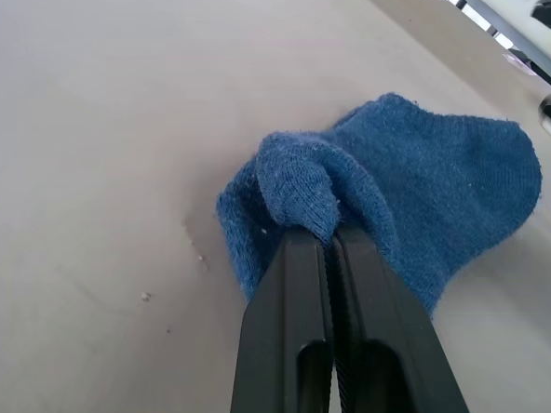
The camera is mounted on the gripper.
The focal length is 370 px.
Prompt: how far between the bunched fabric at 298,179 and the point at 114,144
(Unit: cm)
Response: The distance is about 5.9 centimeters.

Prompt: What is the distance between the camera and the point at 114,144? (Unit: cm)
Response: Its depth is about 11.2 centimeters.

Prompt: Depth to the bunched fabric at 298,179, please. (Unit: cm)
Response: 9.3 centimeters or so.

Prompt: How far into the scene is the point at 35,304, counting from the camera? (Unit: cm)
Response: Around 8.0 centimeters.

